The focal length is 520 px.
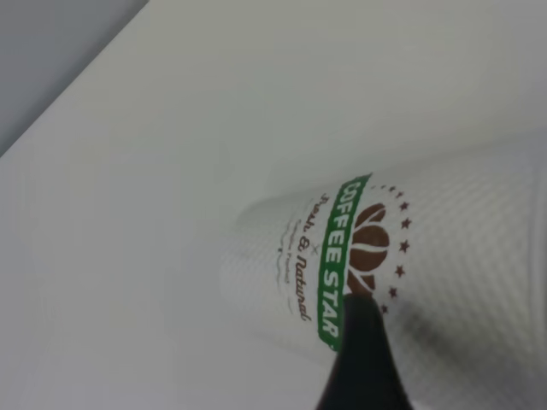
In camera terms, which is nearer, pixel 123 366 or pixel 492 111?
pixel 492 111

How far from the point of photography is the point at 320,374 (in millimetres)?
250

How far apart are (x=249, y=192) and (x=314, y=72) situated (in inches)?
2.89

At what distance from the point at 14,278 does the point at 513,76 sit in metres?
0.395

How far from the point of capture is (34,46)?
39.1 cm

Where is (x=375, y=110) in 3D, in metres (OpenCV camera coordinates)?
(0.046, -0.048, 0.248)

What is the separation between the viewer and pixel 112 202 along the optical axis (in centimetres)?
36.4

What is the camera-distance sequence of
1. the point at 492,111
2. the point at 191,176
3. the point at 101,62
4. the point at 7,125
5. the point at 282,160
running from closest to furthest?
the point at 492,111
the point at 282,160
the point at 191,176
the point at 101,62
the point at 7,125

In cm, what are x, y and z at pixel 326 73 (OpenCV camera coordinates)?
(2.4, -7.1, 26.8)

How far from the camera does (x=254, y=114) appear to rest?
29.4 centimetres

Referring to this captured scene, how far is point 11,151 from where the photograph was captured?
0.458m

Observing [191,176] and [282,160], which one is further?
[191,176]

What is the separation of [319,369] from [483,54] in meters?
0.159

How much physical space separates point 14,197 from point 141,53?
18.2 cm

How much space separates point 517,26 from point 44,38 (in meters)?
0.324

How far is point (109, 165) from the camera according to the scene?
1.217 ft

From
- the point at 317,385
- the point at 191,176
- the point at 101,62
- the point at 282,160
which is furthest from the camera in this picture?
the point at 101,62

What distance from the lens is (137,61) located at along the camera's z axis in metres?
0.364

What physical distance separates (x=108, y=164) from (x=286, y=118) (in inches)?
6.10

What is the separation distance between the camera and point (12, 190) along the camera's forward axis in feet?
1.481

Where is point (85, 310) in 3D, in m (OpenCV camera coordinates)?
(-0.134, 0.069, 0.367)

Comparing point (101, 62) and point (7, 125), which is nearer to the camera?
point (101, 62)

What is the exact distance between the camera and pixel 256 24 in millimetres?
300
